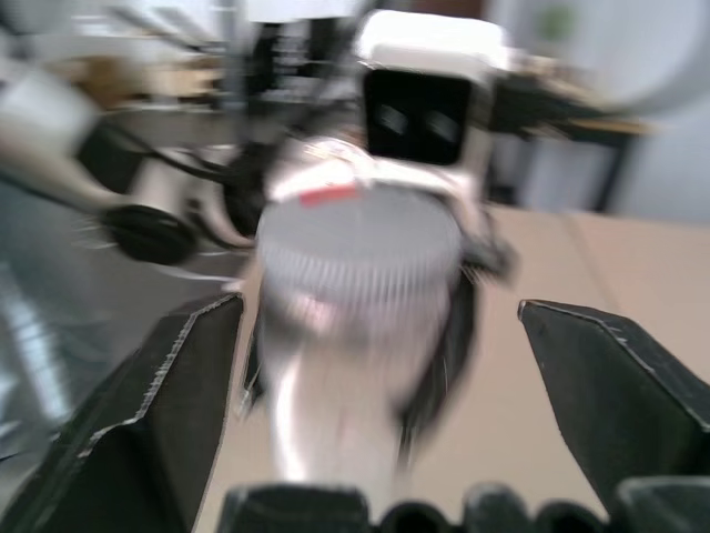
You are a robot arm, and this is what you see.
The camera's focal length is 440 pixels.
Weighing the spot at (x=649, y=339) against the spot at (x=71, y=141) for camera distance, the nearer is the spot at (x=649, y=339).
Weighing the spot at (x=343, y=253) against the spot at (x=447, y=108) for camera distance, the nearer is the spot at (x=343, y=253).
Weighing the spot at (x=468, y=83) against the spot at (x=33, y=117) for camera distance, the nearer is the spot at (x=468, y=83).
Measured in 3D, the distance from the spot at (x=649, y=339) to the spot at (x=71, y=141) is 31.2 cm.
